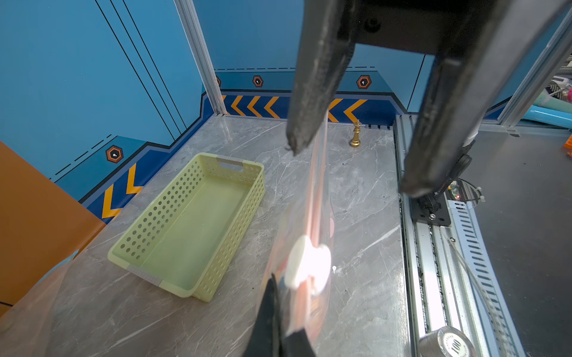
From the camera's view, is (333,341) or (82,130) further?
(82,130)

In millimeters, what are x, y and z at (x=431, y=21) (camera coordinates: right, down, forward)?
(67, -64, 89)

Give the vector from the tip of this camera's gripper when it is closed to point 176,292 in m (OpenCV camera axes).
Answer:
(-0.164, 0.125, 0.222)

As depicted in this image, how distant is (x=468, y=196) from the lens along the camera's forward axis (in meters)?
0.459

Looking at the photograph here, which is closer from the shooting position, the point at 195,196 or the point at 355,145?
the point at 195,196

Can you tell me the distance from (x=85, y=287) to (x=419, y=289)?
664mm

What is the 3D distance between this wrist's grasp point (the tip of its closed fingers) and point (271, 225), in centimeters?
38.4

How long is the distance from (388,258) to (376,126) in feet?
1.510

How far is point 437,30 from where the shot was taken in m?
0.090

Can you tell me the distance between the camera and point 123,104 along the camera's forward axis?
564 millimetres

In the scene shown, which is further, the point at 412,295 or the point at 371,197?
the point at 371,197

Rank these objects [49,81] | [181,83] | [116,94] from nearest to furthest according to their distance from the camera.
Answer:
1. [49,81]
2. [116,94]
3. [181,83]

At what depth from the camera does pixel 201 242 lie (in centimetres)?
46.1

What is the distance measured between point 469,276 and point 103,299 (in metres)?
0.698

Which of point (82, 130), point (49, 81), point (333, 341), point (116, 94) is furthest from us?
point (116, 94)

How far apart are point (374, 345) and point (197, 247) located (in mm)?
375

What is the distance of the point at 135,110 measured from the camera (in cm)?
59.9

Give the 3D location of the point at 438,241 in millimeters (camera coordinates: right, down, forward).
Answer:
(321, 126, 405)

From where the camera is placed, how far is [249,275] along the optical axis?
40.4cm

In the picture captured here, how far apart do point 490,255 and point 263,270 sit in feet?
1.414

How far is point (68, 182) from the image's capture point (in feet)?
1.551

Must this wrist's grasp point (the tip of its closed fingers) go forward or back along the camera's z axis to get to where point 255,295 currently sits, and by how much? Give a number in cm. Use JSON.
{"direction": "forward", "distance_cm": 28.2}

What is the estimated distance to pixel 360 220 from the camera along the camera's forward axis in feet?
1.496

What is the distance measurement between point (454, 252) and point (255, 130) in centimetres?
63.6

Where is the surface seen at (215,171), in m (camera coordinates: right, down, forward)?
(-0.184, -0.010, 0.572)

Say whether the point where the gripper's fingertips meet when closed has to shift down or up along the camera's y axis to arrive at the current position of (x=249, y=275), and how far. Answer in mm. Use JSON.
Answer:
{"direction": "down", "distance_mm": 139}

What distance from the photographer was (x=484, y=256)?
373 mm
